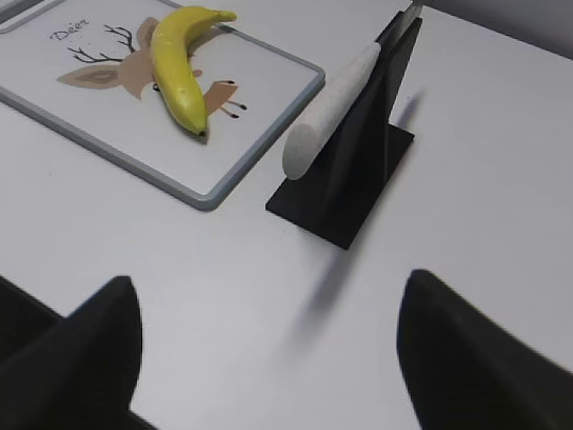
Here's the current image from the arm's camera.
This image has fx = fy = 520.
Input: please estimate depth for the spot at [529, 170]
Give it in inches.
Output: about 19.3 in
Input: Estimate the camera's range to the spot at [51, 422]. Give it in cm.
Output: about 7.5 cm
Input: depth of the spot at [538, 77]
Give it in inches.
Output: about 22.8 in
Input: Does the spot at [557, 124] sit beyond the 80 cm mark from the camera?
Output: no
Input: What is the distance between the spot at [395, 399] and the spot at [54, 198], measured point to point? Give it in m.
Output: about 0.301 m
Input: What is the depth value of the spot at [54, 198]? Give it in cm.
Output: about 41.6 cm
